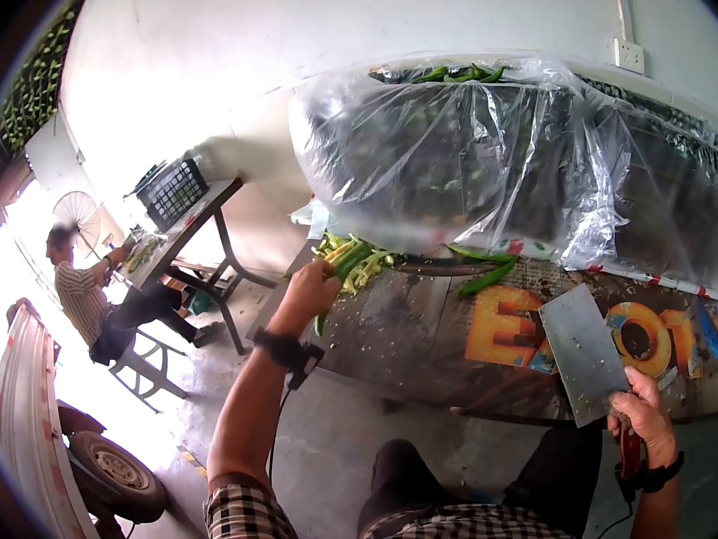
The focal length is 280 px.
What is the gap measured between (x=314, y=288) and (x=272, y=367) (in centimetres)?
11.5

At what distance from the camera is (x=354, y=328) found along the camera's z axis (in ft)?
1.421

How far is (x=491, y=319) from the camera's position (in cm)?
36.6

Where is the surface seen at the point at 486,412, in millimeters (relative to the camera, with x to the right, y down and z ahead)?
(158, 181, 288)

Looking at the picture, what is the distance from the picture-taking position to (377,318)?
1.425 feet

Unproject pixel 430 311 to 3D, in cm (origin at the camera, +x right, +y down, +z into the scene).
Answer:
(10.9, 6.4, 41.1)

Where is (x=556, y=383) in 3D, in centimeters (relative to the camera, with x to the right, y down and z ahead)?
(25.6, 15.0, 27.1)

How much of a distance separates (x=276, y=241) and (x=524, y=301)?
4.558 ft

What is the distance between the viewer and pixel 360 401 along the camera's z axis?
42.24 inches

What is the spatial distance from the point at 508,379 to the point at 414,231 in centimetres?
32.4

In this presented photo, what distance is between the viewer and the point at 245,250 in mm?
1679

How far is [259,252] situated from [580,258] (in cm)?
162.6

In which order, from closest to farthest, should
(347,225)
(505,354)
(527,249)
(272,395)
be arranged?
(272,395)
(505,354)
(527,249)
(347,225)

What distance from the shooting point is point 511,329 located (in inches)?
13.57

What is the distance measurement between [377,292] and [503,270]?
0.711ft

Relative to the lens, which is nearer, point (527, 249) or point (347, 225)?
point (527, 249)

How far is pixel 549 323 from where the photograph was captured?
300mm

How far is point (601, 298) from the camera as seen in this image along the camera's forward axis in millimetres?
319

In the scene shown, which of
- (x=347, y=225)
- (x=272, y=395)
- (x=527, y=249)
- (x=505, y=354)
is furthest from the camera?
(x=347, y=225)

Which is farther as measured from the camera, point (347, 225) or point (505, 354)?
point (347, 225)

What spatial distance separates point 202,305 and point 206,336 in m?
0.223

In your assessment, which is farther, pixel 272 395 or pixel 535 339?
pixel 535 339

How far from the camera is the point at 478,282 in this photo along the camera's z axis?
1.369 feet
